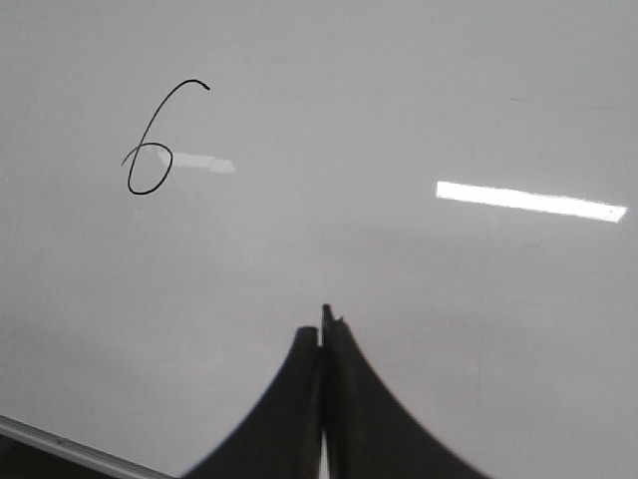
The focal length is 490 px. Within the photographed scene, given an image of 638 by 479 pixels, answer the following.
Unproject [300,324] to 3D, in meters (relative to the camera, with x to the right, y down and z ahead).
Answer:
(-0.012, 0.076, 0.385)

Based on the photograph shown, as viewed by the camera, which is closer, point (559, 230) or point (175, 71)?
point (559, 230)

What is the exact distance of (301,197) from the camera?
389mm

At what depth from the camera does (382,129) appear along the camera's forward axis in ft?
1.215

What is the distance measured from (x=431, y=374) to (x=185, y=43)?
0.334 meters

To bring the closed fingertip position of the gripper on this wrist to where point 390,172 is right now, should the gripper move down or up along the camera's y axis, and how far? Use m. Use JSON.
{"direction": "up", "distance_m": 0.074}

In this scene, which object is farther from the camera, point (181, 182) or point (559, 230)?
point (181, 182)

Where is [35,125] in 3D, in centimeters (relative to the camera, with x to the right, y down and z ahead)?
(-26.8, -9.8, 47.4)

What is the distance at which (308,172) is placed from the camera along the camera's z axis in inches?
15.28

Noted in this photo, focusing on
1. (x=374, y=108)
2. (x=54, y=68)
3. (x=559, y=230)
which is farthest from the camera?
(x=54, y=68)

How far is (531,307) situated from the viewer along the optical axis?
0.333 meters

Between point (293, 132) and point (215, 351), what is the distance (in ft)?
0.627

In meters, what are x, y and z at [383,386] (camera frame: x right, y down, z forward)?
(0.012, 0.028, 0.086)

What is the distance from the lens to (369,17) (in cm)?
37.4

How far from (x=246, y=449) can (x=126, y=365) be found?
1.352ft

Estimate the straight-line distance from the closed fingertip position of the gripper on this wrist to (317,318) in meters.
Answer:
0.267

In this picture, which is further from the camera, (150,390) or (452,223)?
(150,390)

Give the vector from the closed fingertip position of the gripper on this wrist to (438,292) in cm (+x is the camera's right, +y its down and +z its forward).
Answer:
(8.5, 1.5, 23.6)

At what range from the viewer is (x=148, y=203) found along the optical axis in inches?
17.09

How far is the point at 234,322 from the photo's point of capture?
1.324ft

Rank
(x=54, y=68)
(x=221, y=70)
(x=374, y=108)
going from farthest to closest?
(x=54, y=68) → (x=221, y=70) → (x=374, y=108)

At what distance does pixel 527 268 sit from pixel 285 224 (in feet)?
0.592

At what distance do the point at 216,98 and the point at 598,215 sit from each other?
0.300 m

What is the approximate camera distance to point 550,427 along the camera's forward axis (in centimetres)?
32.6

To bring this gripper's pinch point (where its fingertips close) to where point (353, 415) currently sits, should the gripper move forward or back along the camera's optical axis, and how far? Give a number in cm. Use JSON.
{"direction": "back", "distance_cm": 4.0}

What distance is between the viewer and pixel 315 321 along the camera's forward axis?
1.251ft
